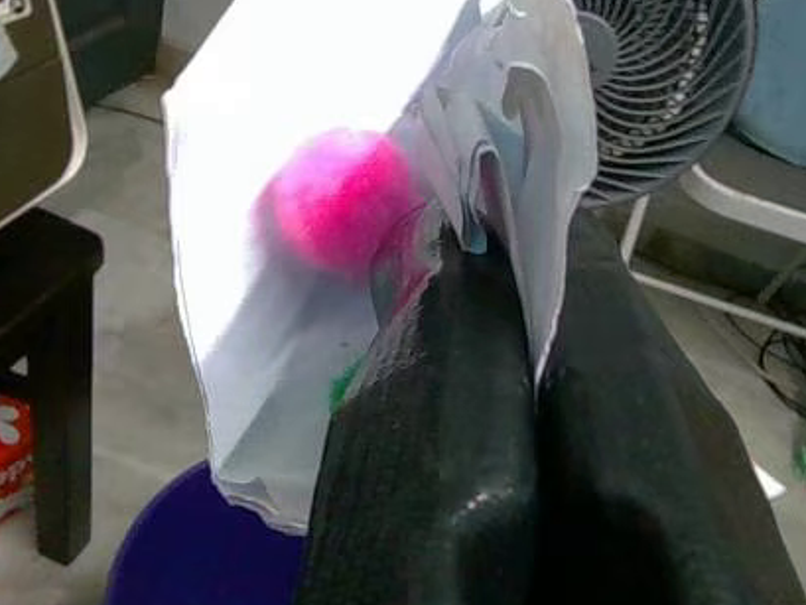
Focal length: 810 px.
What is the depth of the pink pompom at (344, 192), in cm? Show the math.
True size ≈ 2.2 cm
Endpoints: (298, 253), (388, 136)
Size in the image = sqrt((388 - 298)^2 + (253 - 136)^2) = 148 px
Distance from the camera = focal length * true size / size in the image = 810 * 2.2 / 148 = 12.0 cm
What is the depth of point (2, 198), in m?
0.493
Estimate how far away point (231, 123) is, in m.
0.119
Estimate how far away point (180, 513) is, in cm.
65.4
